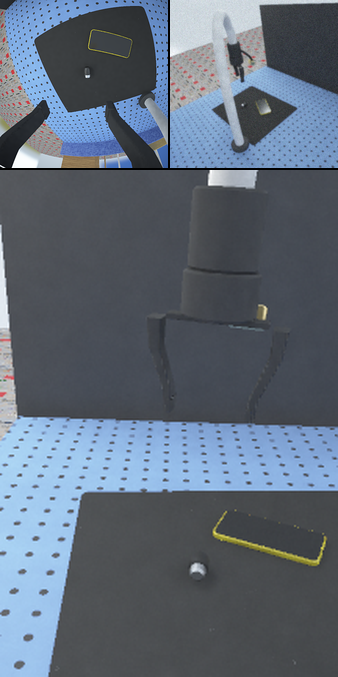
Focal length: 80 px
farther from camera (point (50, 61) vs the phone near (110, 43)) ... point (50, 61)
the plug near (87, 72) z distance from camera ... 27.1 cm
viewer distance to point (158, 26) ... 17.6 cm
